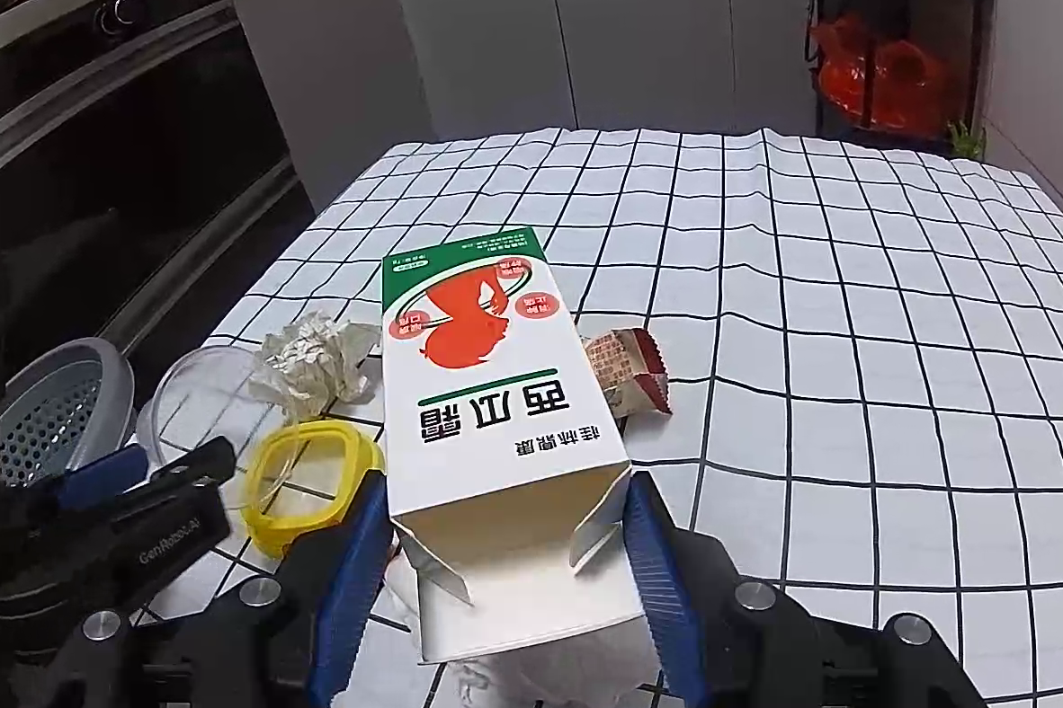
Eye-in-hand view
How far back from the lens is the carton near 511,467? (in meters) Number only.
0.106
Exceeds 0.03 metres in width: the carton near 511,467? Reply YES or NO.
YES
